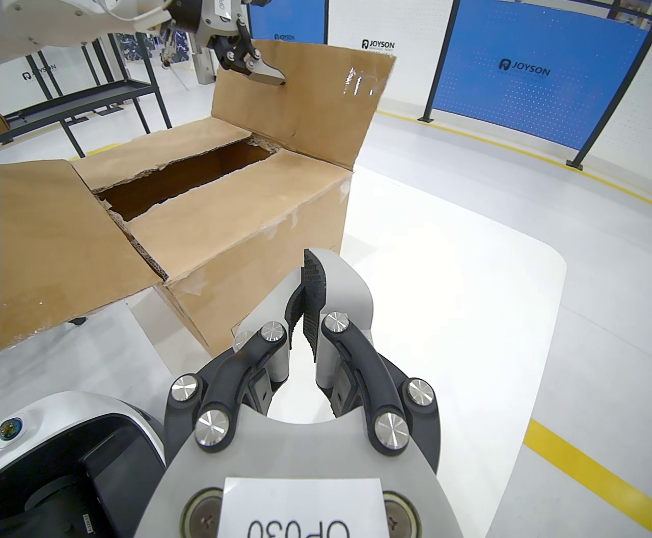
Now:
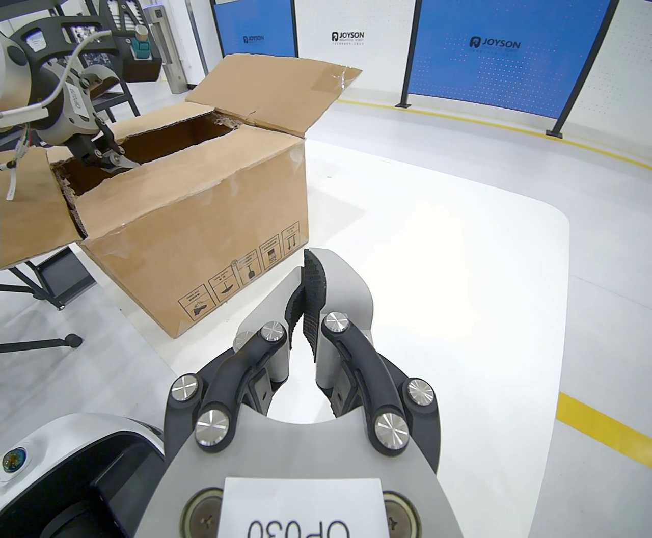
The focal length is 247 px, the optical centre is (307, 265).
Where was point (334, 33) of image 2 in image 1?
[364, 41]
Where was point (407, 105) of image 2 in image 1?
[430, 119]
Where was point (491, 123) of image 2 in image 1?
[512, 146]
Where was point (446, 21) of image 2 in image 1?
[478, 40]
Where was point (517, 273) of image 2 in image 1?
[505, 315]
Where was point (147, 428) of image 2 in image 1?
[139, 413]
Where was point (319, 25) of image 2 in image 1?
[351, 29]
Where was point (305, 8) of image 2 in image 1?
[339, 12]
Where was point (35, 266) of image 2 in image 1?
hidden
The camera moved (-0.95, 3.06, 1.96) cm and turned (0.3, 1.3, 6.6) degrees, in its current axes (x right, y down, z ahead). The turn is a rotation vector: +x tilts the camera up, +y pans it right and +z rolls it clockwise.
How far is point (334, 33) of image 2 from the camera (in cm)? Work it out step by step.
Match in image 1: (364, 41)
Lens distortion: too large to triangulate
Estimated depth ≈ 247.3 cm
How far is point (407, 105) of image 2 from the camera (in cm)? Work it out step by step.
Match in image 1: (430, 119)
Lens distortion: too large to triangulate
Estimated depth ≈ 252.1 cm
